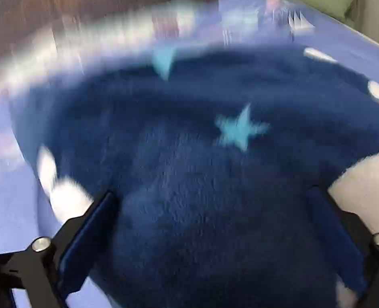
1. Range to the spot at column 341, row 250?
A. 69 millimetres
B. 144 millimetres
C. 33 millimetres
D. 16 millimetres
A
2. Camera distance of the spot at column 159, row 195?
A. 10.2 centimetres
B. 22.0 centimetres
A
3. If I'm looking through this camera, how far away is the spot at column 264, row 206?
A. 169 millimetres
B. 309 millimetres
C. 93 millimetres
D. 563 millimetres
C
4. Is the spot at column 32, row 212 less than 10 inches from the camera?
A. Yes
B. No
A
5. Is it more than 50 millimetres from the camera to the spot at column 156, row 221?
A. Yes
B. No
A
